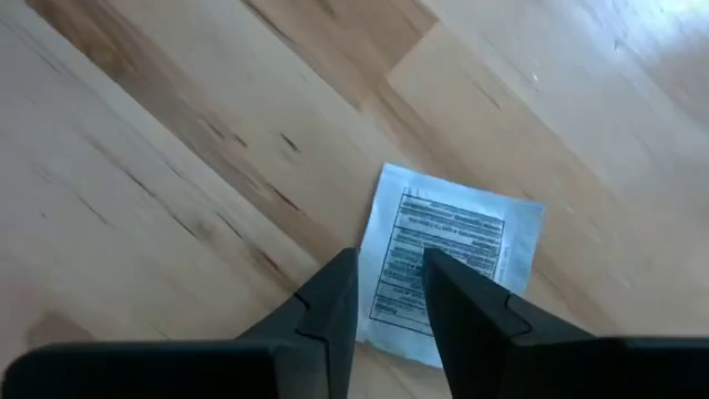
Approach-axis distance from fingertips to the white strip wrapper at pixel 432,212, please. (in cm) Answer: The white strip wrapper at pixel 432,212 is 1.3cm ahead.
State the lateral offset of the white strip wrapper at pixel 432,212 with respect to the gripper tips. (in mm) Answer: Approximately 13mm to the right.
